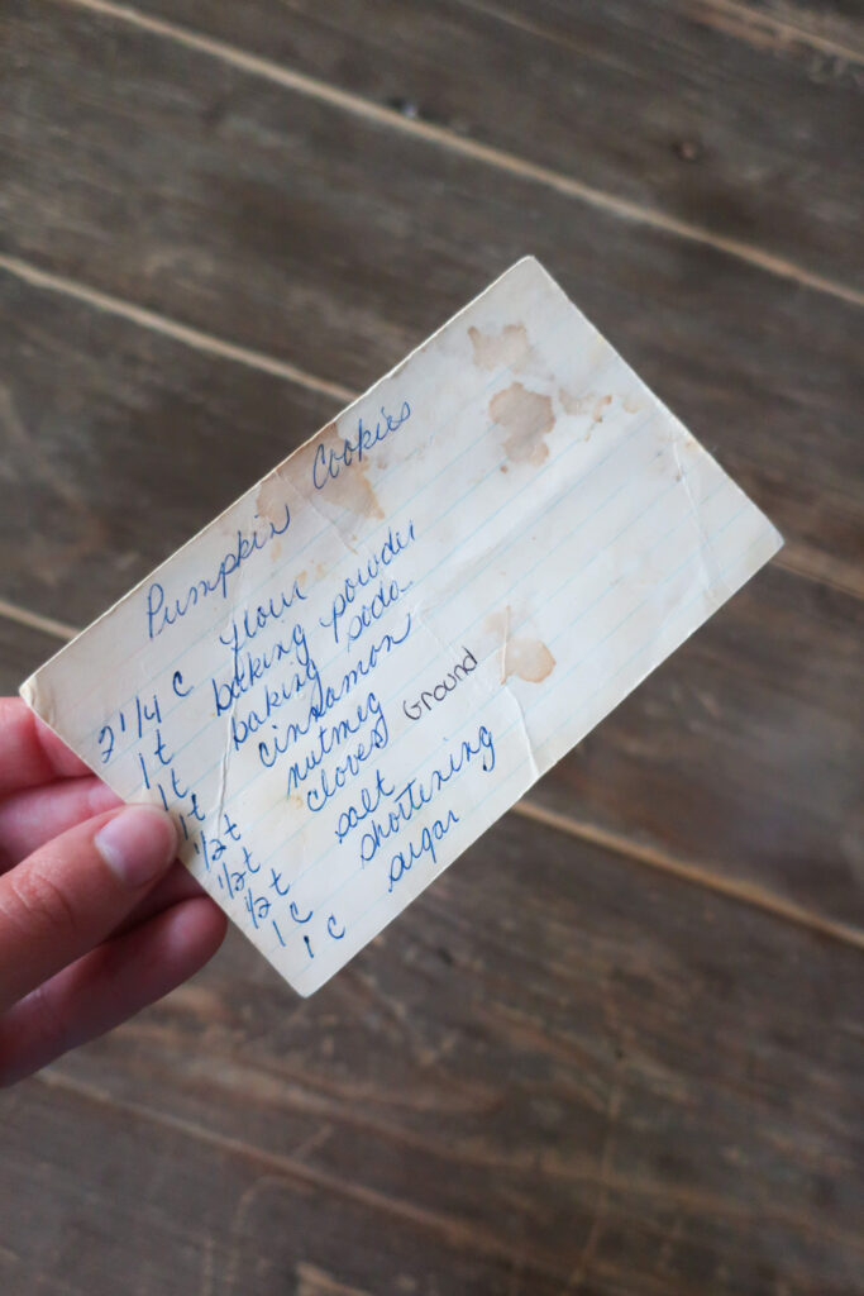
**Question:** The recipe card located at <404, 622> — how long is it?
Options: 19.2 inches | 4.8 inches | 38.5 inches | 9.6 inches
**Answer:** 4.8 inches

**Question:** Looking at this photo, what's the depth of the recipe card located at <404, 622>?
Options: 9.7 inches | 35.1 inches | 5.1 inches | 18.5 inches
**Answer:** 9.7 inches

